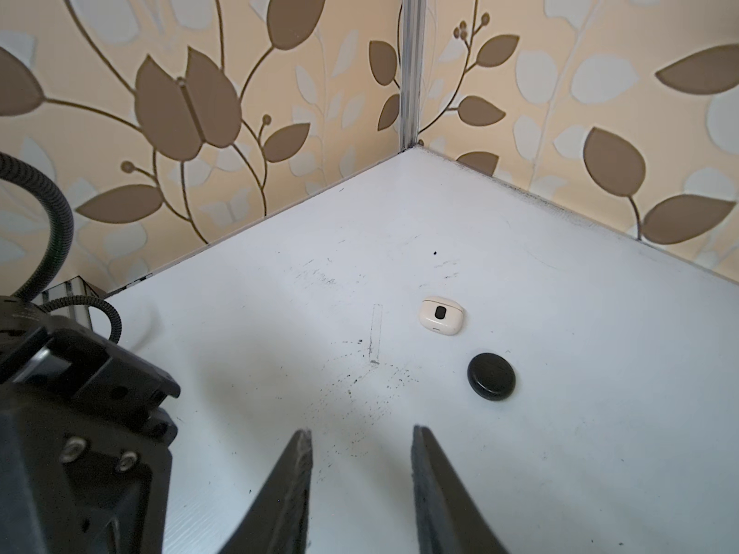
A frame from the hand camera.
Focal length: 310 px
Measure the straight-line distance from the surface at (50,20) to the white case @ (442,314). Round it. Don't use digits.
Fifty-five centimetres.
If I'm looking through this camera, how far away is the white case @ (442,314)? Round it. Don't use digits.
Thirty-nine centimetres.
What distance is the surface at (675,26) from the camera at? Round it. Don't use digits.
Thirty-nine centimetres.
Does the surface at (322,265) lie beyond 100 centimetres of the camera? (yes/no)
No.
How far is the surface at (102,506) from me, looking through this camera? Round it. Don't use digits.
Eleven centimetres.
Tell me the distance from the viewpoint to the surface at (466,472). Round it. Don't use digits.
Thirty centimetres.
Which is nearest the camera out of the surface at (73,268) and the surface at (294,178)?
The surface at (73,268).
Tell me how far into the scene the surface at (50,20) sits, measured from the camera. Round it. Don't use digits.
Thirty-four centimetres.
